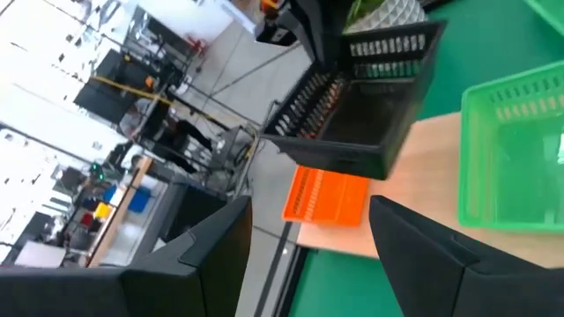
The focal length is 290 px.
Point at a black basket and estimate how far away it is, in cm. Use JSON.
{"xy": [337, 126], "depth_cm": 28.7}
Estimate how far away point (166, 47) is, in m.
3.503
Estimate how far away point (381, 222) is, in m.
0.093
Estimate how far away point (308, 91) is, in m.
0.279
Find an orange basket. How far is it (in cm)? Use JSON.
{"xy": [328, 193], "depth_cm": 46.4}
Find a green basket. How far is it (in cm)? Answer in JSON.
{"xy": [512, 144], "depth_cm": 29.5}
